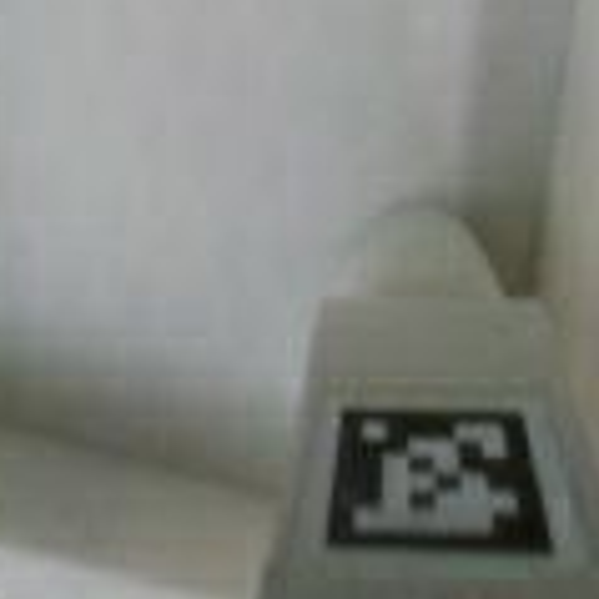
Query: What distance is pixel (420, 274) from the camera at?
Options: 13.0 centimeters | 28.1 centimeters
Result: 13.0 centimeters
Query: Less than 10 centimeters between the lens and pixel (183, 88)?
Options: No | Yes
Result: No
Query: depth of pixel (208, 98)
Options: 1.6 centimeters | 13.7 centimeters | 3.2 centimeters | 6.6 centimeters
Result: 13.7 centimeters
